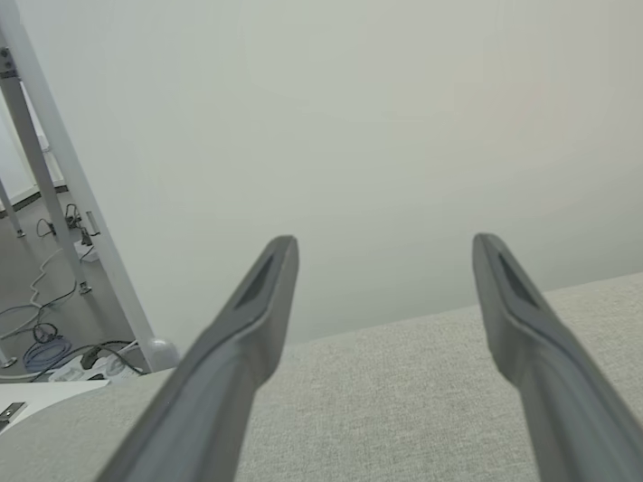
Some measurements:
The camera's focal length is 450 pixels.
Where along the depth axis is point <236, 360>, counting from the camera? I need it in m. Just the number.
0.076
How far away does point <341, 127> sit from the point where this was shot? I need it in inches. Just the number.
21.5
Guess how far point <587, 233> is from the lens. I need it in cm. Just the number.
59.7
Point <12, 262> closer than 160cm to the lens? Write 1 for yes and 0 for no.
0
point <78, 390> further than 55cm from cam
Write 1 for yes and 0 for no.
1
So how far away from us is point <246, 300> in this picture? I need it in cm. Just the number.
8.7
